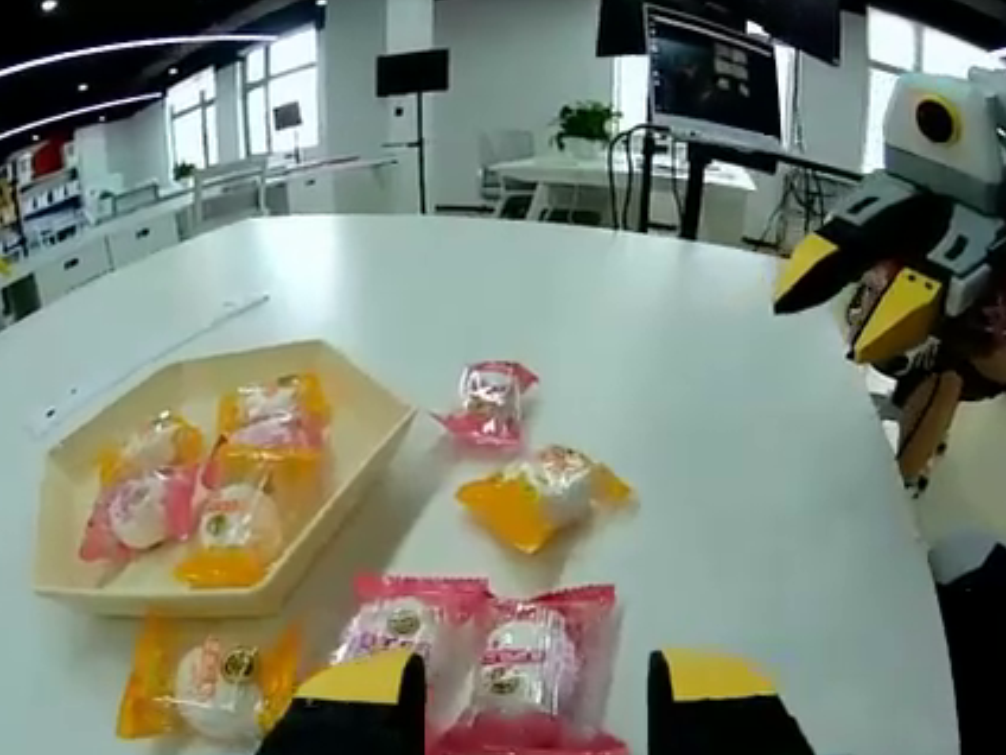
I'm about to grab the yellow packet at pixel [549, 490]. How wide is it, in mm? 34 mm.
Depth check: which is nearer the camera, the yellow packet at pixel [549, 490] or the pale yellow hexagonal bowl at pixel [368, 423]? The yellow packet.
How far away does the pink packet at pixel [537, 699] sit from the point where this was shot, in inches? 4.8 in.
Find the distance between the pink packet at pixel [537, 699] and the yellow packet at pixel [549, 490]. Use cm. 9.0 cm.
